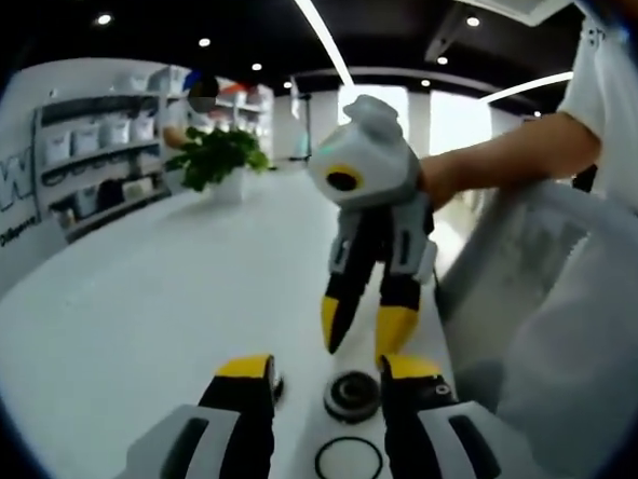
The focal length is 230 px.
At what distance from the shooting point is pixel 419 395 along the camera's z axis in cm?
6.4

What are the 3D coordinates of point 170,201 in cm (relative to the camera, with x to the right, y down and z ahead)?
(-75.8, -20.3, 98.4)

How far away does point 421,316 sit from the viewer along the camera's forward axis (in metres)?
0.232

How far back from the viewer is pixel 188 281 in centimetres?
31.0

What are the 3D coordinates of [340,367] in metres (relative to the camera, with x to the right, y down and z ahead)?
(0.019, 0.111, 0.177)

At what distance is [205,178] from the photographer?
0.696 m

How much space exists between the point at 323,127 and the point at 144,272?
517.3 centimetres

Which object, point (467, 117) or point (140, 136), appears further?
point (467, 117)

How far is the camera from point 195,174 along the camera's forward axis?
2.245 feet

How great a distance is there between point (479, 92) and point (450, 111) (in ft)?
3.296

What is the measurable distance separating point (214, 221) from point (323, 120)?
4944 millimetres

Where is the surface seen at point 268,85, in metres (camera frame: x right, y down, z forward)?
(-1.107, -3.357, 4.109)

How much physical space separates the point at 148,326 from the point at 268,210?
49.0 cm

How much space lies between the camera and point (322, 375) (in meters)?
0.170

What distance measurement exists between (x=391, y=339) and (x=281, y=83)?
18.416 ft

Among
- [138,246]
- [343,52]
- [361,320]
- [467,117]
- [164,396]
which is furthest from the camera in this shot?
[467,117]

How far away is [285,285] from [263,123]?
4648 mm

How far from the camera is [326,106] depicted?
15.177 ft

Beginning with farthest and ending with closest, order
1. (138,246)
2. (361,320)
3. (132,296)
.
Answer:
(138,246)
(132,296)
(361,320)

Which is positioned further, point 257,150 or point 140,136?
point 140,136

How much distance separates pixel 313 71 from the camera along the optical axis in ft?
12.262

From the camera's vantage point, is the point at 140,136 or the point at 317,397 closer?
the point at 317,397

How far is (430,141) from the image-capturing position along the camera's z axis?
14.043 feet
